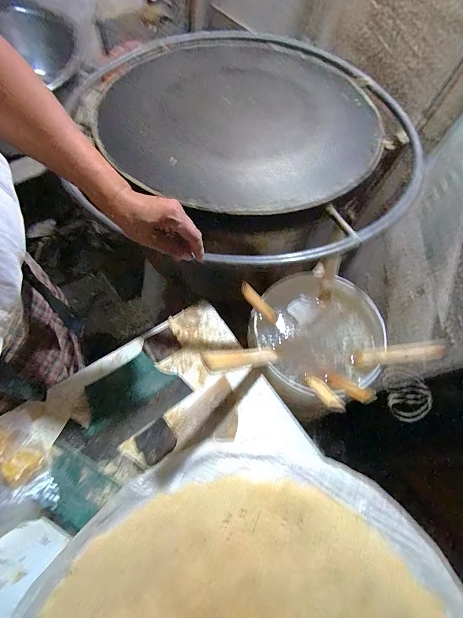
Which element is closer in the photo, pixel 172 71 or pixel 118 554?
pixel 118 554

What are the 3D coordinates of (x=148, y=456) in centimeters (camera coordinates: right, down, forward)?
(-14.3, 25.5, 52.4)

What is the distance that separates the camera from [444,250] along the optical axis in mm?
712

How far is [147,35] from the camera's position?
125.7 centimetres

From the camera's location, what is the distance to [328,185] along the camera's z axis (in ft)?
1.898

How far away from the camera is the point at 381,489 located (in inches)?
19.82

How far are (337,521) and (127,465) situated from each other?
35.2cm

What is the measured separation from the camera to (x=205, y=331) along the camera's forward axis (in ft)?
2.111

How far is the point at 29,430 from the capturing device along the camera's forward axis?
52.5cm

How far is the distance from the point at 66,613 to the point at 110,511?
116mm

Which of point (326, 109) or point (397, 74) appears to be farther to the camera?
point (397, 74)

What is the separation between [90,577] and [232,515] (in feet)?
0.686

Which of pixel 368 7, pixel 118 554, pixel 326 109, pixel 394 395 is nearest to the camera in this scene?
pixel 118 554

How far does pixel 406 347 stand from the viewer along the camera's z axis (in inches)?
23.07

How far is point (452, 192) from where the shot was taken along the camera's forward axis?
731 mm

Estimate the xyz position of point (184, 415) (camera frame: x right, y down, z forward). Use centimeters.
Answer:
(-8.8, 19.7, 56.1)

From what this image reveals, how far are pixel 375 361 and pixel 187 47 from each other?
1.002m

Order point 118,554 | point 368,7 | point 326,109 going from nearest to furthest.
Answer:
point 118,554 → point 326,109 → point 368,7

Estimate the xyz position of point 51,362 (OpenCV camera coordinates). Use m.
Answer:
(-0.357, 0.106, 0.603)

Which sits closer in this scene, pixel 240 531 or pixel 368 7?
pixel 240 531

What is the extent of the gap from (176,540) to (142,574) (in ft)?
0.189

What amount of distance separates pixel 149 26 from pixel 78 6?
0.989ft

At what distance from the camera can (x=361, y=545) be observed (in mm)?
457
